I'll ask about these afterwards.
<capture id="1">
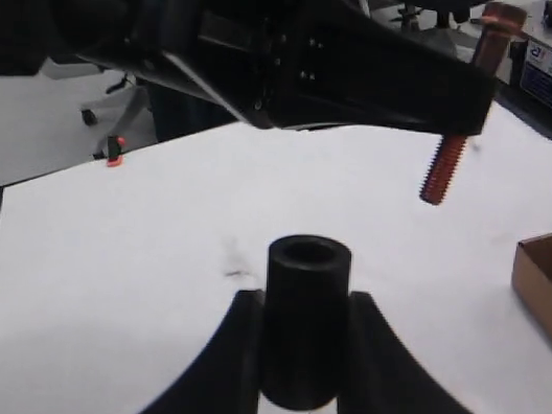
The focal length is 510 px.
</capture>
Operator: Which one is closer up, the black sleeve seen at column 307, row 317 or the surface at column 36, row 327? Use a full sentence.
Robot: The nearer to the camera, of the black sleeve seen at column 307, row 317 and the surface at column 36, row 327, is the black sleeve seen at column 307, row 317.
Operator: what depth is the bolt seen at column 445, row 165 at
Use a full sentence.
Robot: The distance from the camera to the bolt seen at column 445, row 165 is 0.175 m.
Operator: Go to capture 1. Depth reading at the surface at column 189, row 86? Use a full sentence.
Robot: Along the camera's viewing axis, the surface at column 189, row 86 is 0.203 m out.
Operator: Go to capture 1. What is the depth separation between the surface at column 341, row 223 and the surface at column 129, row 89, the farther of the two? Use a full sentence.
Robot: Compared with the surface at column 341, row 223, the surface at column 129, row 89 is farther from the lens by 1.856 m.
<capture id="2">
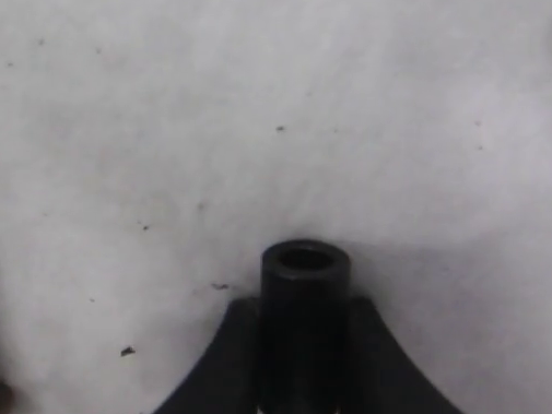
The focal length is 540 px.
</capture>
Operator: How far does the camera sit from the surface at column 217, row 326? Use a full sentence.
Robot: The distance between the lens and the surface at column 217, row 326 is 0.124 m.
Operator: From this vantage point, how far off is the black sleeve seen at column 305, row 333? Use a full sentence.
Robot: The estimated depth of the black sleeve seen at column 305, row 333 from the camera is 0.102 m.
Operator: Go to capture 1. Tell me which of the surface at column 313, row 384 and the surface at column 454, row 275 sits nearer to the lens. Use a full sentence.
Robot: Looking at the surface at column 313, row 384 and the surface at column 454, row 275, the camera sits closer to the surface at column 313, row 384.
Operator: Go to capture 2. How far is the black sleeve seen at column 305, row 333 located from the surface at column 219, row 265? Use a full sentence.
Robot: From the black sleeve seen at column 305, row 333 to the surface at column 219, row 265 it is 0.026 m.
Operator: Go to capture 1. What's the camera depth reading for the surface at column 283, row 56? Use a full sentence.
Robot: The surface at column 283, row 56 sits 0.170 m from the camera.
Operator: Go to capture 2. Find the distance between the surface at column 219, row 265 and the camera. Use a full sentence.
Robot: Looking through the camera, the surface at column 219, row 265 is about 0.118 m away.
